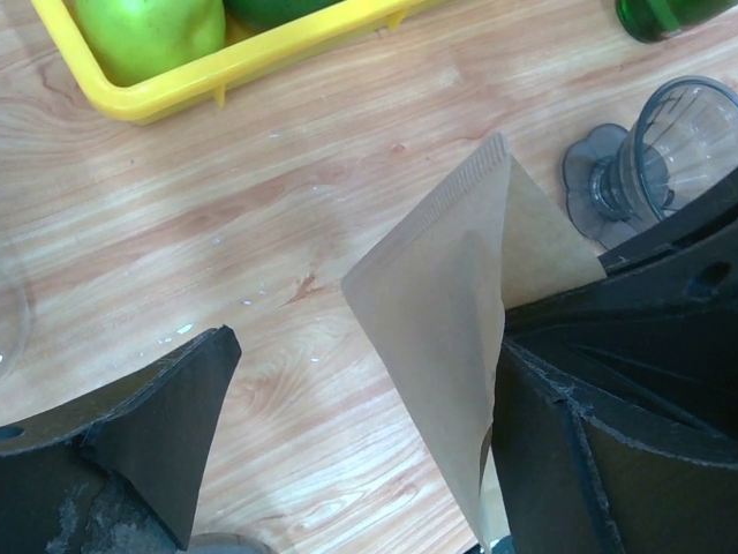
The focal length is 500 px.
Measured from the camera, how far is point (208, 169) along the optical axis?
0.966 feet

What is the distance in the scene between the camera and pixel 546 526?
9.8cm

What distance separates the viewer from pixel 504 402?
0.125 meters

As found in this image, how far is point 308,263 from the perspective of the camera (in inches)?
12.17

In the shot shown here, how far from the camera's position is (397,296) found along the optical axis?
15.1cm

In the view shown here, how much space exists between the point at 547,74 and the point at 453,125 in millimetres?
91

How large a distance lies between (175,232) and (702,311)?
26.1cm

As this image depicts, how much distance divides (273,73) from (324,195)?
8.2 cm

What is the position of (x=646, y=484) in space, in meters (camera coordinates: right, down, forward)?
(0.036, 0.027, 0.066)

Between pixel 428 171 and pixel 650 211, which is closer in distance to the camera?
pixel 650 211

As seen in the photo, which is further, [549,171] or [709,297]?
[549,171]

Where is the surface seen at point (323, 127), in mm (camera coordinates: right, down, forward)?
(-29, -95, 318)

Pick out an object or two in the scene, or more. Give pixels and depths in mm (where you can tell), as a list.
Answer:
- clear ribbed dripper (665, 151)
- brown paper coffee filter (459, 301): 134 mm

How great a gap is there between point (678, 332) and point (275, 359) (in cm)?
22.8

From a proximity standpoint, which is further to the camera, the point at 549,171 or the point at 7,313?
the point at 549,171

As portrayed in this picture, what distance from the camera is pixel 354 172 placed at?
0.323 metres

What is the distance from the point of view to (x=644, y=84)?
1.321 ft

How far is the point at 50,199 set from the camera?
267 millimetres
